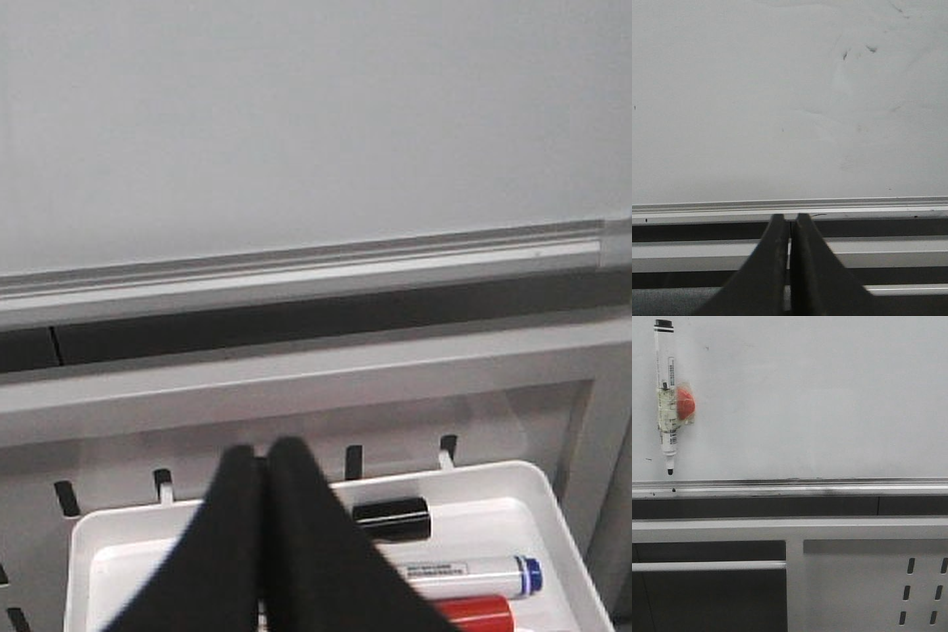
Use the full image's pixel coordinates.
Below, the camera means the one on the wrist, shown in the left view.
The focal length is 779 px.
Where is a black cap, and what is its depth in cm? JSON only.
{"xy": [395, 521], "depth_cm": 33.2}
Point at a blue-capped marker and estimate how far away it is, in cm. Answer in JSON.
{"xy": [469, 574], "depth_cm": 30.8}
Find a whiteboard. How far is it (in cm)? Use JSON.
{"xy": [152, 80], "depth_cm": 21.5}
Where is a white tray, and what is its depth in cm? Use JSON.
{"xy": [554, 515], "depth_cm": 31.7}
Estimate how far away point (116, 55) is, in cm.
21.0
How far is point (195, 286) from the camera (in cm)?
25.4
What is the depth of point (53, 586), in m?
0.372
